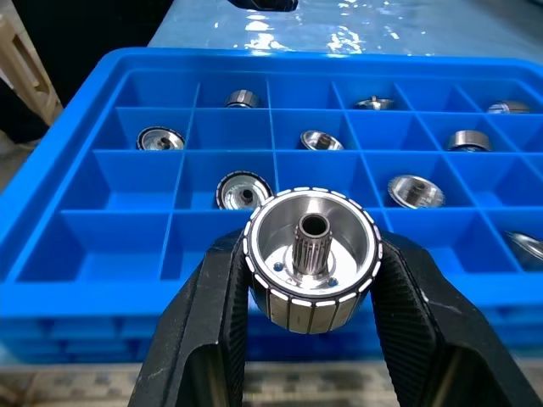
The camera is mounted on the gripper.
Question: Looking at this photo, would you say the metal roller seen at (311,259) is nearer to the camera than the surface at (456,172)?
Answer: Yep.

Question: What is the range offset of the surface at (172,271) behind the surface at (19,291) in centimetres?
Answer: 4.8 cm.

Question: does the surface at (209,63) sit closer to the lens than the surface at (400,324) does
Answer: Nope.

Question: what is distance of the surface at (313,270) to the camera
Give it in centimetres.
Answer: 8.2 cm.

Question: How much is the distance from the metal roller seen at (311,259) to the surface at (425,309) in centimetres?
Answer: 2.7 cm.

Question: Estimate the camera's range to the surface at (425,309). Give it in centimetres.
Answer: 6.4 cm.

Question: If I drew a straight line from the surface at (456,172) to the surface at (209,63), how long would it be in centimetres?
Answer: 19.2 cm.

